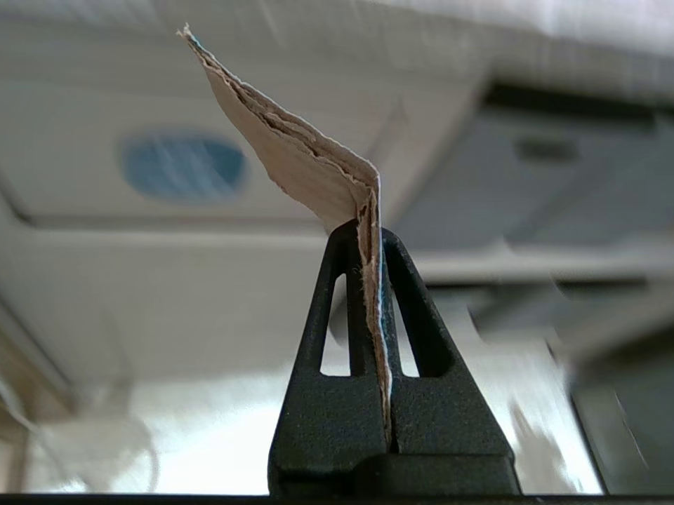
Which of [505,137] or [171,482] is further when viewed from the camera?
[171,482]

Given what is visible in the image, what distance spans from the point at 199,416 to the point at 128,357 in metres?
0.215

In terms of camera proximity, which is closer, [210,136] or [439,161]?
[210,136]

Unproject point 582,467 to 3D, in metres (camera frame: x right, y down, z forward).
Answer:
(0.582, 0.512, 1.086)

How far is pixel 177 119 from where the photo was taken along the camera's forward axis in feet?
1.057

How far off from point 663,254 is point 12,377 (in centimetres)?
110.3

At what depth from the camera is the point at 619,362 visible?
1088 millimetres

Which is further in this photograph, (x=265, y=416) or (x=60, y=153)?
(x=265, y=416)

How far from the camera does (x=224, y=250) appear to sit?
0.503m

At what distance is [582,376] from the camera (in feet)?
3.856

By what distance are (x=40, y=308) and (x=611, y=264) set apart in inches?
34.77

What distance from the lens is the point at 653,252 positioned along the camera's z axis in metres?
0.851

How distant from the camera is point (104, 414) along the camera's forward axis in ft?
2.830

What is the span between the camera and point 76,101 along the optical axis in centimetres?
28.9

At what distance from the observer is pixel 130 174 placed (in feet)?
1.225

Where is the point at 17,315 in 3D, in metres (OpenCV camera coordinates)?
(-0.410, 0.081, 0.565)

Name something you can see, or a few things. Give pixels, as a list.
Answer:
- scrap [324,174]

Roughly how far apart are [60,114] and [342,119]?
0.641 ft
